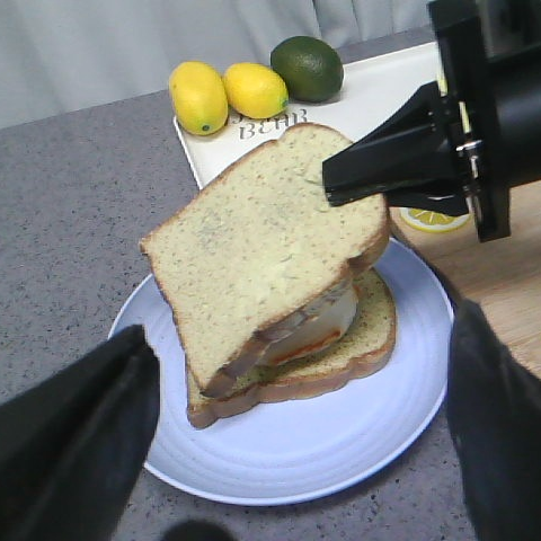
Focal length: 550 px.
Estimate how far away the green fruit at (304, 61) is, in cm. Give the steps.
Actual span ~ 7.6 cm
Endpoints: (290, 39), (329, 98)
Apparent span = sqrt((329 - 290)**2 + (98 - 39)**2) = 71 px
Distance from the camera = focal length * actual span / apparent span = 550 * 7.6 / 71 = 58.9 cm
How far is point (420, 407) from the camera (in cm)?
31.9
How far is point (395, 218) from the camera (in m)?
0.446
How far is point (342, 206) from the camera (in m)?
0.294
